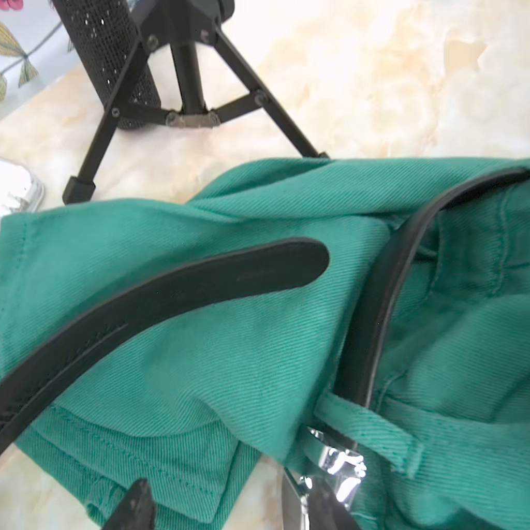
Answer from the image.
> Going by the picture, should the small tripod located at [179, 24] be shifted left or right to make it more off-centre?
left
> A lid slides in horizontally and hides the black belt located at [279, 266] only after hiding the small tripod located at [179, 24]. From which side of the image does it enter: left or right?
left
